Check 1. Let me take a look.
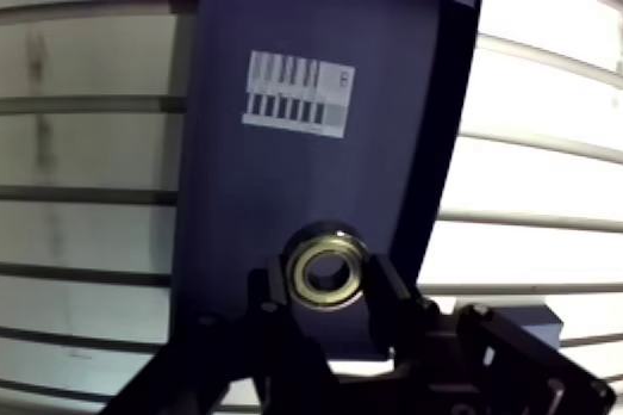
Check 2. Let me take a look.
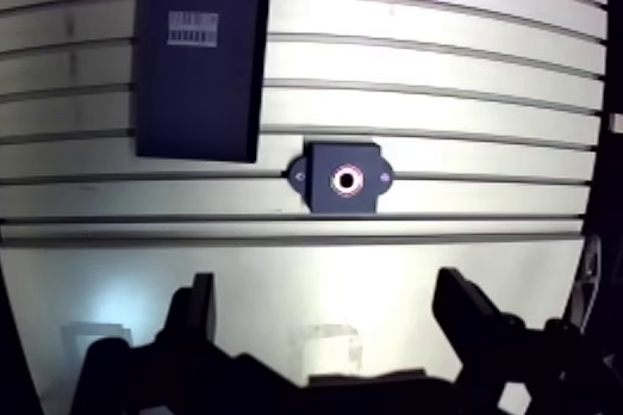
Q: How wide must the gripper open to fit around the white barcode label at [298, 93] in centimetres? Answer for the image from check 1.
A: 5.0
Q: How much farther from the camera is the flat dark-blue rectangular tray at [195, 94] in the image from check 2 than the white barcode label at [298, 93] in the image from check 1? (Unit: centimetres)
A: 24.7
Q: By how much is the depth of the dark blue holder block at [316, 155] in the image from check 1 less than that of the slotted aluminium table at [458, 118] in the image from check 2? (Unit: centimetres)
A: 25.4
